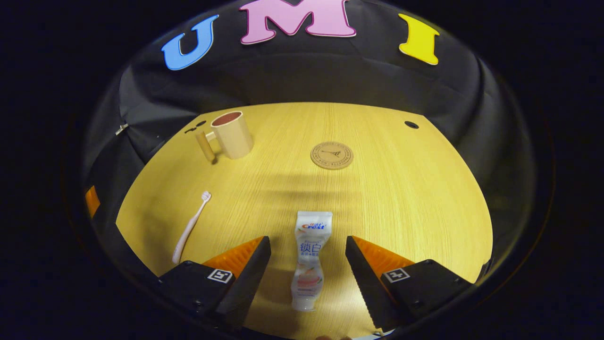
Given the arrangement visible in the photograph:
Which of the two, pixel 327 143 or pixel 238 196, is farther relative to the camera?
pixel 327 143

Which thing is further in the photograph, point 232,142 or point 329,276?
point 232,142

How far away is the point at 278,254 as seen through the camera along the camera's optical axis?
0.18 meters

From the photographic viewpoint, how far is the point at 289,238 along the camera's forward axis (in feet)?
0.67

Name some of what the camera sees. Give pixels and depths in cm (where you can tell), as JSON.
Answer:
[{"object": "cup", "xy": [232, 134], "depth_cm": 28.7}, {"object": "toothpaste tube", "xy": [309, 259]}]

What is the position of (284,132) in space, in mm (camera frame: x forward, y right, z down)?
(408, -52, -131)

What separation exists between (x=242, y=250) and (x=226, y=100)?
2.283ft

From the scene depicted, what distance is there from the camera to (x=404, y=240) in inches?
6.90

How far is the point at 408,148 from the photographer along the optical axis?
0.34 meters

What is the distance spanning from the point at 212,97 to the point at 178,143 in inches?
11.33

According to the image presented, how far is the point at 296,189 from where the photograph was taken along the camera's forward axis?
0.873 ft

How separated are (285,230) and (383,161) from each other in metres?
0.26

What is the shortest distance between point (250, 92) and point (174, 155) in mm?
404

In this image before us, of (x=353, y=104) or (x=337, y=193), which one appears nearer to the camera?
(x=337, y=193)

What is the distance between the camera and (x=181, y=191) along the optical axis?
0.27m

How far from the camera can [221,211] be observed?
0.778 feet

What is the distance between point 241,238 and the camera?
0.20 meters

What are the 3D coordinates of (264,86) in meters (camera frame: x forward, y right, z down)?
(0.484, -0.149, -0.385)
